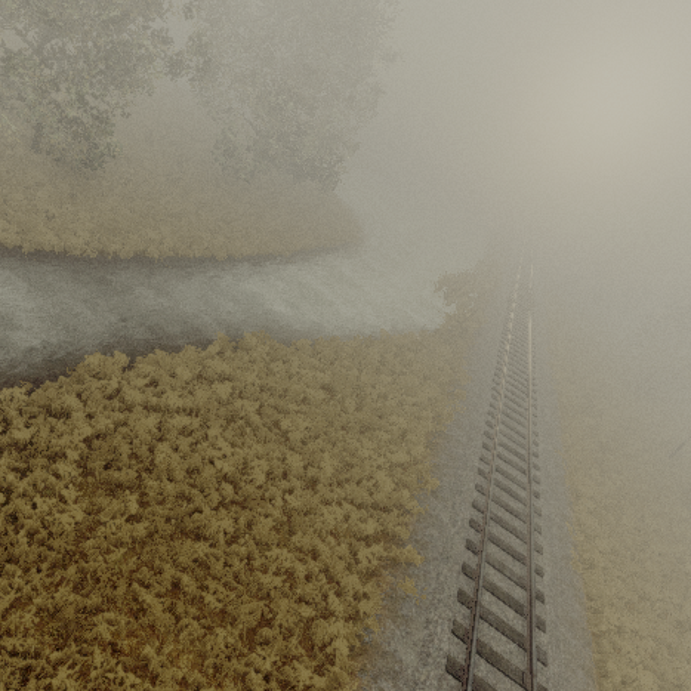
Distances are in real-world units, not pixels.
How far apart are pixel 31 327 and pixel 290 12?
85.6 ft

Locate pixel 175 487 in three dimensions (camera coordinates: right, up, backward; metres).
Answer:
(-4.24, -3.51, -11.34)

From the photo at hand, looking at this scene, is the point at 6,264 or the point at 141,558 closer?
the point at 141,558

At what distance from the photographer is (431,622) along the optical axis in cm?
1158

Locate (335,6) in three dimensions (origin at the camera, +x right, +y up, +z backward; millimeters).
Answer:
(-730, 20311, -28397)

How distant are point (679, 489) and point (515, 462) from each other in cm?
1325

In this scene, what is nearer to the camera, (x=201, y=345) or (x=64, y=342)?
(x=64, y=342)

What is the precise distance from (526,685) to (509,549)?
411cm

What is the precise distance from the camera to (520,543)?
15.6 meters

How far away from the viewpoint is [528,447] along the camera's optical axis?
835 inches

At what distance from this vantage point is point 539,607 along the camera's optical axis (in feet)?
45.0

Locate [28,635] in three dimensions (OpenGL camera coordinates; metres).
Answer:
(-5.47, -5.00, -7.65)

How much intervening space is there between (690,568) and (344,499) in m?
15.3

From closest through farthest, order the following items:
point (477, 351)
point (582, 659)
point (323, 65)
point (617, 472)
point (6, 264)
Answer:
point (582, 659) → point (6, 264) → point (617, 472) → point (477, 351) → point (323, 65)

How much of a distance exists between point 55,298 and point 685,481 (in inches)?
1264

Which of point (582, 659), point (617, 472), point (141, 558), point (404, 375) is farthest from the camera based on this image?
point (617, 472)

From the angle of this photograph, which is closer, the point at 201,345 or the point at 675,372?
the point at 201,345

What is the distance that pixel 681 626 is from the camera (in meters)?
17.4
